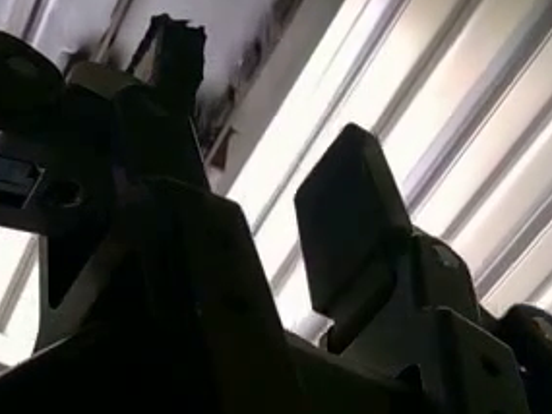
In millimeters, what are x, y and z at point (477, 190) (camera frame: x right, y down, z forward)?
(63, -5, 243)

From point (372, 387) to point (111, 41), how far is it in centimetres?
14.4

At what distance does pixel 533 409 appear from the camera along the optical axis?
10.5 centimetres

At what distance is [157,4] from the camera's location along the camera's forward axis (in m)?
0.201

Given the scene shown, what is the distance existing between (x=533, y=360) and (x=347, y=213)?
4.0 cm

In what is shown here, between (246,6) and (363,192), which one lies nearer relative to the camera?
(363,192)

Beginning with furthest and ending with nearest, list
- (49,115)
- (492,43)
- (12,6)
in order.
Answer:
1. (492,43)
2. (12,6)
3. (49,115)

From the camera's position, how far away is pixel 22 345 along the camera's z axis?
0.924 feet

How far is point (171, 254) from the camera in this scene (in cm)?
8.6

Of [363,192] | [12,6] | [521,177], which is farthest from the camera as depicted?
[521,177]

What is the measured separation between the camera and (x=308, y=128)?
23.1 cm

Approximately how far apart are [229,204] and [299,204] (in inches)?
2.17

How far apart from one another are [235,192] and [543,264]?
10.5 cm

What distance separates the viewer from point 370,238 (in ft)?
0.414

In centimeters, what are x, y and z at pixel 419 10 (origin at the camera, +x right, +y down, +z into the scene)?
(3.9, -5.4, 21.0)

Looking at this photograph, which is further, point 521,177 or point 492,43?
point 521,177

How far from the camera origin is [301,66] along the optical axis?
0.213 metres

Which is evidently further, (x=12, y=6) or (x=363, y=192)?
(x=12, y=6)

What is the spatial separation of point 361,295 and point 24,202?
0.176 feet

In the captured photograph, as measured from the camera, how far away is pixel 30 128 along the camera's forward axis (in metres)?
0.097

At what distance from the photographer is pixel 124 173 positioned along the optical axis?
101mm

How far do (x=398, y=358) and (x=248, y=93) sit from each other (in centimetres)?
12.5

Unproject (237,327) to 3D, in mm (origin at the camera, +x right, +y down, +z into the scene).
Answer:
(-4, 12, 78)
